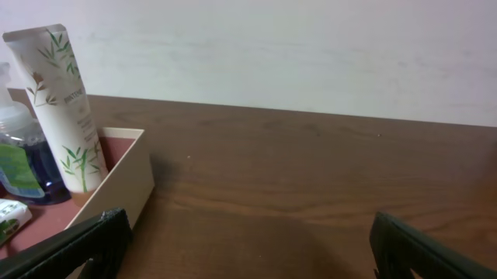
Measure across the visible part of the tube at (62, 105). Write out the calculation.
Physical size ~ 5.3 cm
Endpoints: (37, 116), (86, 96)
Size in the image = sqrt((86 - 37)**2 + (116 - 96)**2) = 53 px
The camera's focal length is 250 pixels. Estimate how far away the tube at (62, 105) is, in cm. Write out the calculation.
Depth = focal length * physical size / size in the image = 250 * 5.3 / 53 = 25.0 cm
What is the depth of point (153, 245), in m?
0.28
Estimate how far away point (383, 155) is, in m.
0.46
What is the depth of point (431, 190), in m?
0.38
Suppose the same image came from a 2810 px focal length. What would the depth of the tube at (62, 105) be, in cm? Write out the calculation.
Depth = focal length * physical size / size in the image = 2810 * 5.3 / 53 = 281.0 cm
